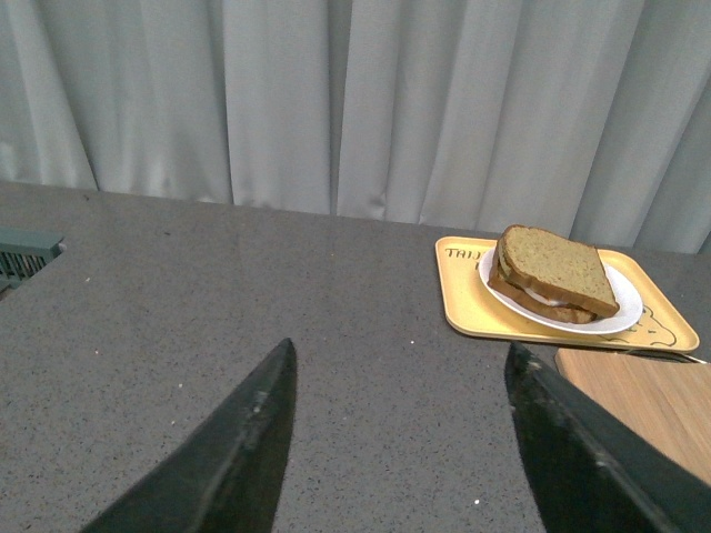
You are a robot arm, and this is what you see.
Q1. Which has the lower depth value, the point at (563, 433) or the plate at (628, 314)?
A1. The point at (563, 433)

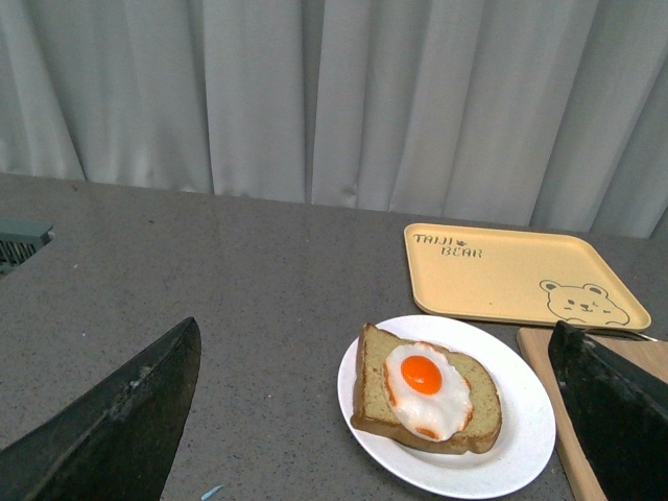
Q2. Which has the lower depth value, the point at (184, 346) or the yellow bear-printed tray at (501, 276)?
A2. The point at (184, 346)

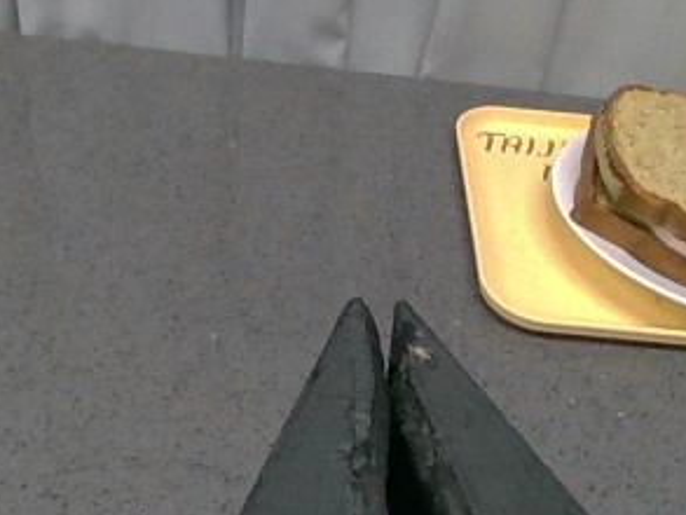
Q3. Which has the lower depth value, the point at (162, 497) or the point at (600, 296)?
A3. The point at (162, 497)

